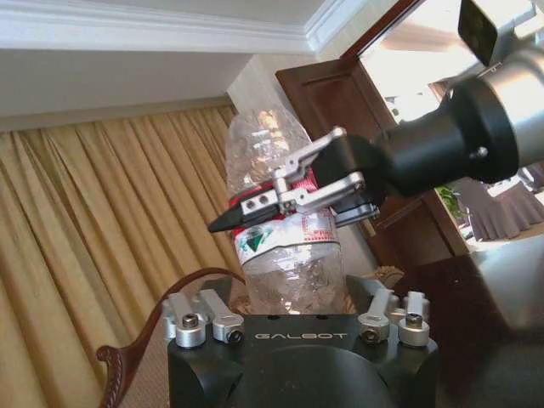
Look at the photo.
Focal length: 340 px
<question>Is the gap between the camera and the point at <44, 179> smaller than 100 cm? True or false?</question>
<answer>false</answer>
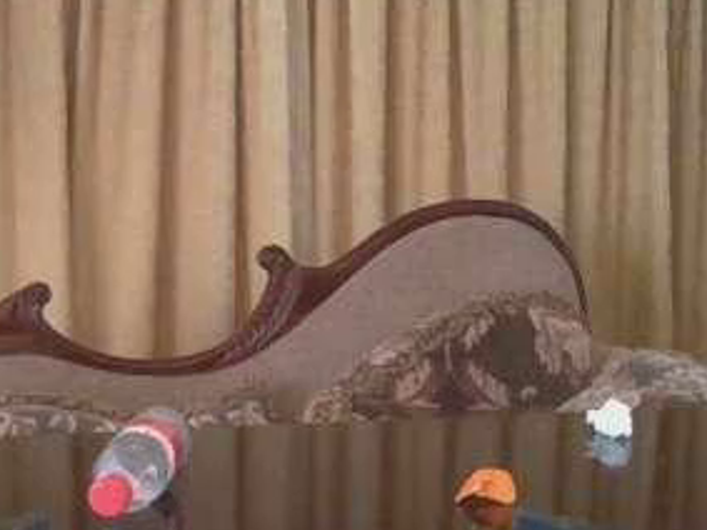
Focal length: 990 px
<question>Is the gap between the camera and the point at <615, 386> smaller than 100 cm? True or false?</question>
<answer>false</answer>
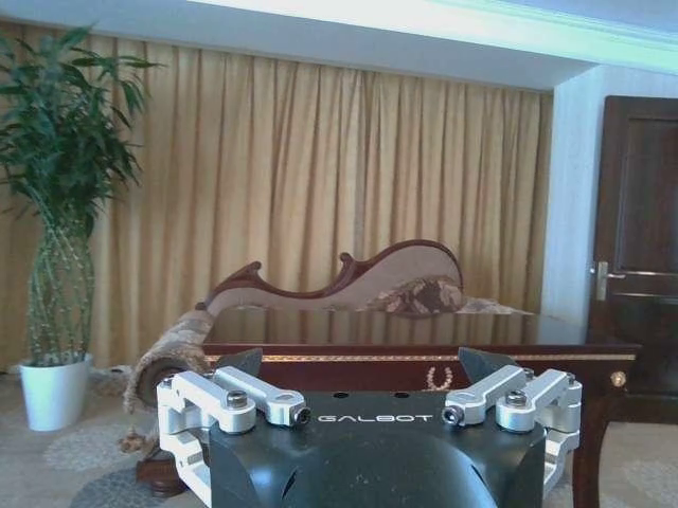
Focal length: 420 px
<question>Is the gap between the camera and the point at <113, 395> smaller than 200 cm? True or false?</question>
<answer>false</answer>
